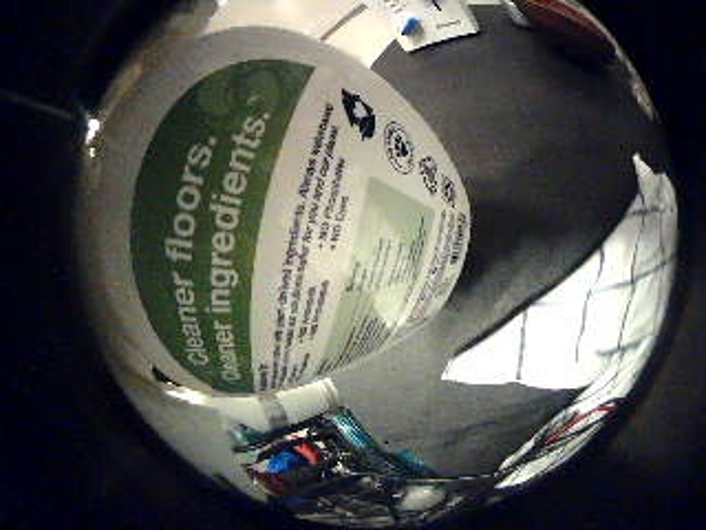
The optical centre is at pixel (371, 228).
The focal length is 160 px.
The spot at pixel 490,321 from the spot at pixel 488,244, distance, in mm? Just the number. 61
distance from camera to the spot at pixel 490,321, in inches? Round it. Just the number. 4
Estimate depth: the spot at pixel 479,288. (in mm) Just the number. 112
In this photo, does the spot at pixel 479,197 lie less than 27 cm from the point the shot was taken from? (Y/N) Y
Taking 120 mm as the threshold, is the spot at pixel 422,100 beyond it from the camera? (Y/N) Y
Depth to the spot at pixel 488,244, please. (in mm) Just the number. 116
